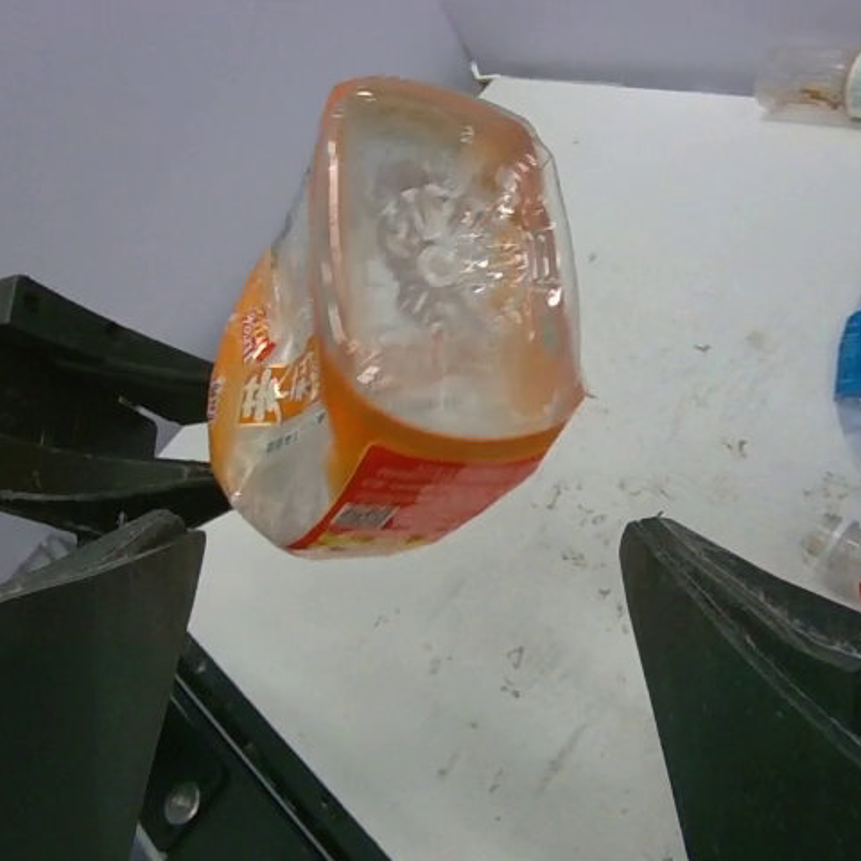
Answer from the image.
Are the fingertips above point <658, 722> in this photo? yes
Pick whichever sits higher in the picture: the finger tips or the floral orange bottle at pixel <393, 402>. the floral orange bottle at pixel <393, 402>
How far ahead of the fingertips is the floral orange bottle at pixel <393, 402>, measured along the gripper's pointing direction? roughly 2.5 centimeters
